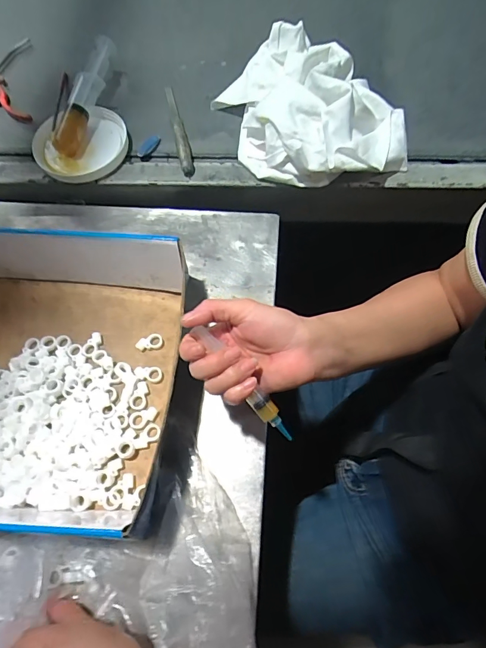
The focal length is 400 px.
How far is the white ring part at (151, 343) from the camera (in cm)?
46.3
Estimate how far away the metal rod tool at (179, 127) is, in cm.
55.8
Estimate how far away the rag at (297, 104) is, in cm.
52.6
